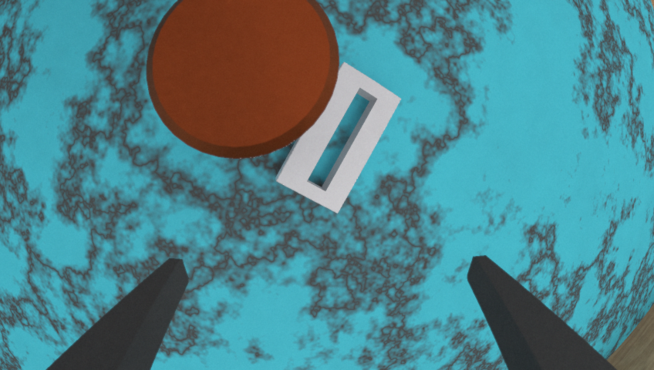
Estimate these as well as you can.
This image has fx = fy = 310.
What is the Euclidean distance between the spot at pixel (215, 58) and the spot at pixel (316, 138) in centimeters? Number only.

11.8

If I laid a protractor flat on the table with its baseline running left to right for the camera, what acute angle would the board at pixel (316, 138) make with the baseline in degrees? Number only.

60

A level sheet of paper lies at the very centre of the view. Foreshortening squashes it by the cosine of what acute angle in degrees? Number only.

14

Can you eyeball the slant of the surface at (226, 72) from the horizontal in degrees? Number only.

0

